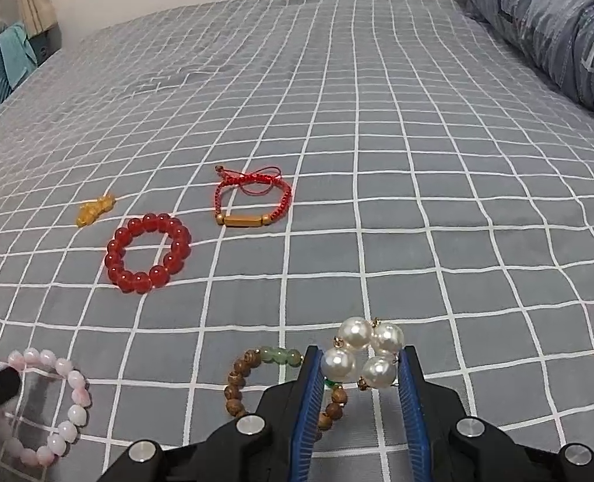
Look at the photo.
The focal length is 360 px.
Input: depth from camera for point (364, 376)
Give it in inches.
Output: Roughly 4.2in
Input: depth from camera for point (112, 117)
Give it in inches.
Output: Roughly 19.8in
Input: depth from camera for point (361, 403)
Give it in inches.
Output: Roughly 6.5in
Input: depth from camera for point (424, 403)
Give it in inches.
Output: Roughly 3.1in
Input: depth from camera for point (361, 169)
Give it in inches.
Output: Roughly 11.9in
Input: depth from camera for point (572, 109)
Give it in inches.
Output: Roughly 17.1in
